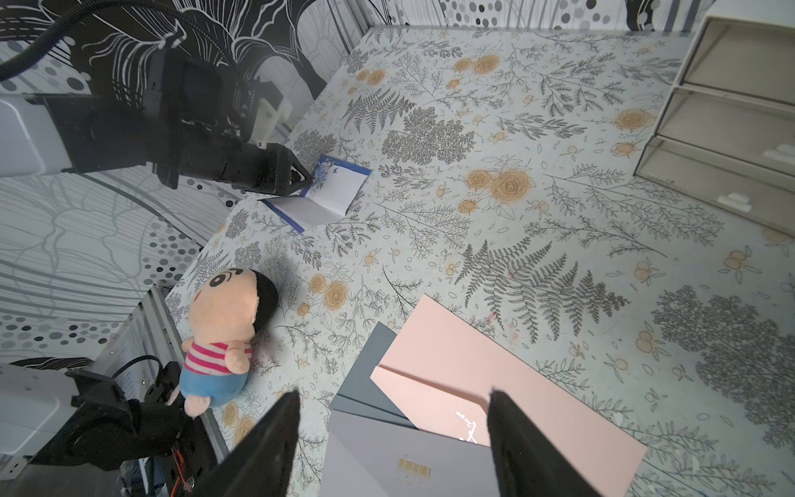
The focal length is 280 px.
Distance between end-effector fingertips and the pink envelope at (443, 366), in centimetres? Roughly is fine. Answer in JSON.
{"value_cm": 22}
